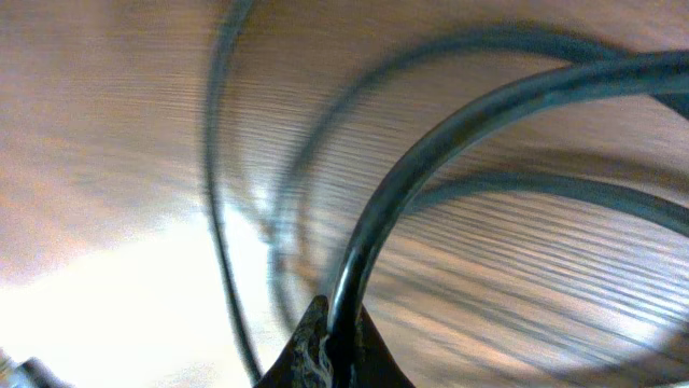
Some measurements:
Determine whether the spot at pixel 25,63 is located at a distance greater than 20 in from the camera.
nope
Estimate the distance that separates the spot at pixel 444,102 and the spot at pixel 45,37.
273 mm
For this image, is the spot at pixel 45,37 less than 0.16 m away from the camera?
nope
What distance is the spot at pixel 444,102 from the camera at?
107 mm
